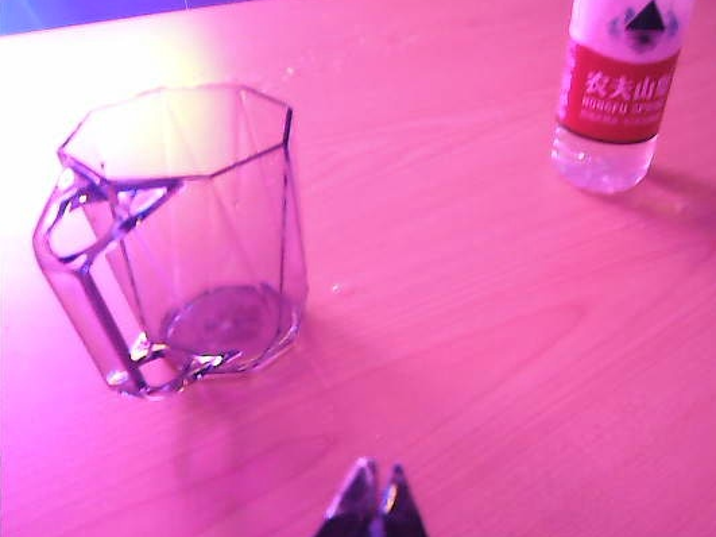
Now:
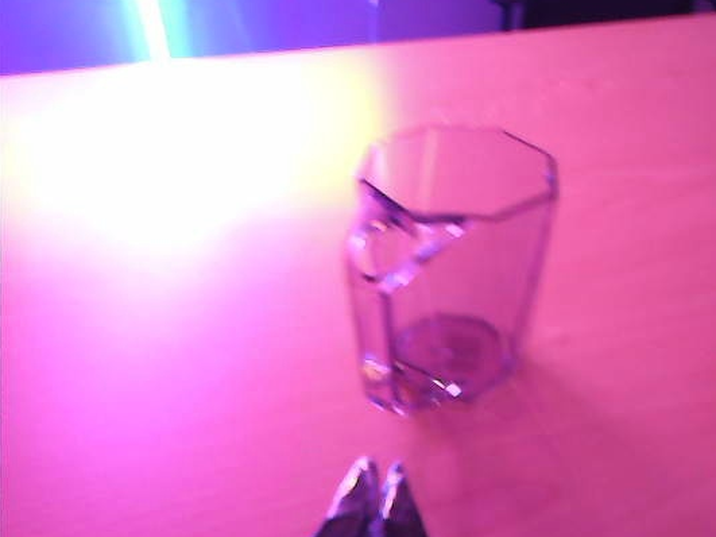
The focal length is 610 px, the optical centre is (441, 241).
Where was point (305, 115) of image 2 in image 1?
[75, 93]
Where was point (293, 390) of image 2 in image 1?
[46, 393]
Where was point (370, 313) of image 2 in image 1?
[75, 299]
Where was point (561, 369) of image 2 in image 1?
[346, 322]
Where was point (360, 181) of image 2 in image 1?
[57, 152]
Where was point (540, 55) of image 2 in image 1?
[342, 12]
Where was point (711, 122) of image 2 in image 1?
[505, 66]
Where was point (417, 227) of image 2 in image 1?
[120, 196]
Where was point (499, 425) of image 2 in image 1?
[278, 389]
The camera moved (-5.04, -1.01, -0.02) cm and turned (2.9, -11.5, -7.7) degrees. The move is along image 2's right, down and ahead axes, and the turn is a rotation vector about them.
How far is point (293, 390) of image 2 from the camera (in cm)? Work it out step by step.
In image 1: (46, 393)
Lens distortion: small
Without the rotation = (46, 393) rotated by (-2.9, 11.5, 7.7) degrees = (182, 367)
Disparity in x = 182 − 293 = -111 px
Pixels from centre = 182 − 441 = -259 px
Depth = (focal length × move right − pixels from centre × move ahead) / disparity = (610 × (-5.04) − (-259) × (-0.02)) / (-111) = (-3074.4 − 5.18) / (-111) = -3079.58 / (-111) = 27.7 cm
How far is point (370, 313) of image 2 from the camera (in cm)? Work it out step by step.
In image 1: (75, 299)
Lens distortion: small
Without the rotation = (75, 299) rotated by (-2.9, 11.5, 7.7) degrees = (218, 286)
Disparity in x = 218 − 370 = -152 px
Pixels from centre = 218 − 441 = -223 px
Depth = (focal length × move right − pixels from centre × move ahead) / disparity = (610 × (-5.04) − (-223) × (-0.02)) / (-152) = (-3074.4 − 4.46) / (-152) = -3078.86 / (-152) = 20.3 cm
